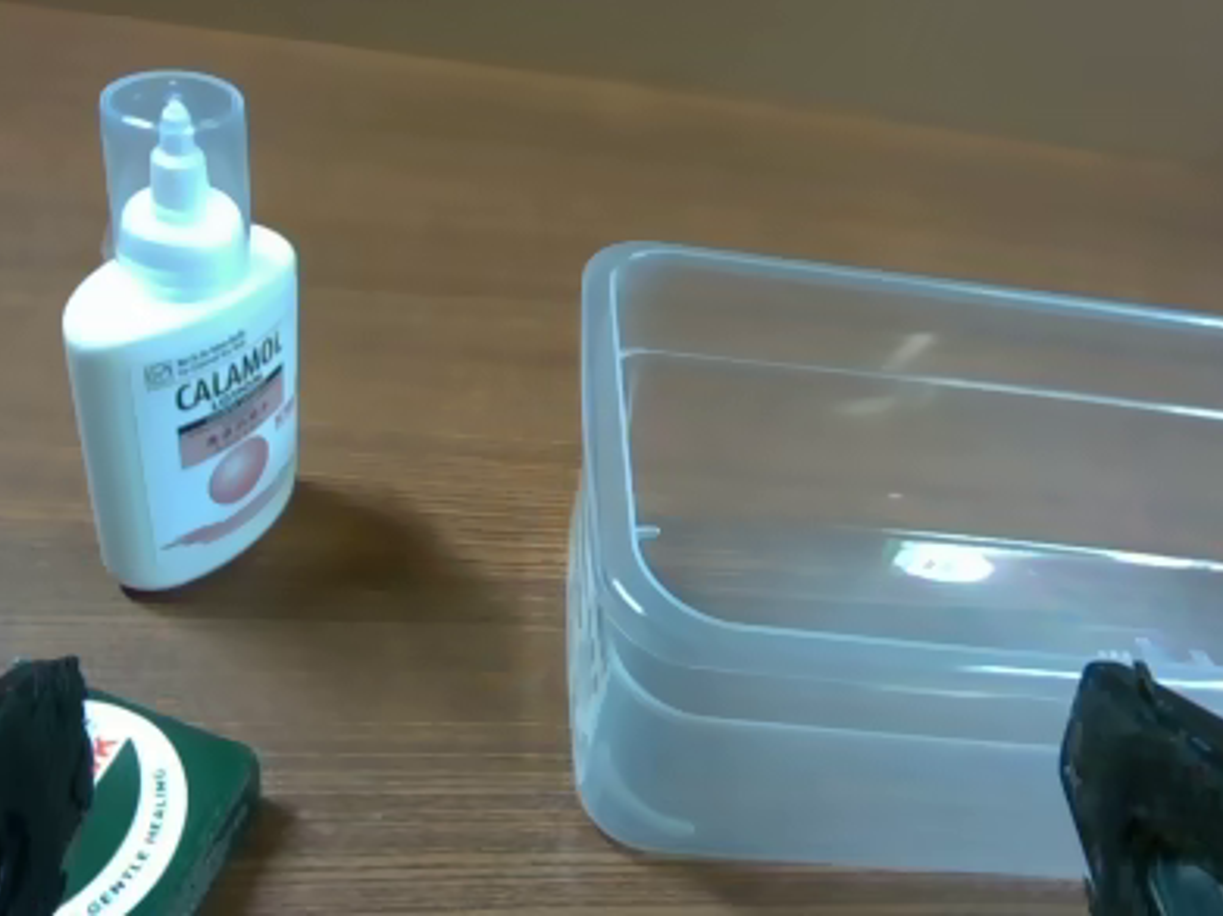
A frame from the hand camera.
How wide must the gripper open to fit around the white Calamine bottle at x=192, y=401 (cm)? Approximately 5.5 cm.
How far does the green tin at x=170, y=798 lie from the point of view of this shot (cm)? Approximately 21.1 cm.
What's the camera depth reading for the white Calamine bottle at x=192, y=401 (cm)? Approximately 24.2 cm.
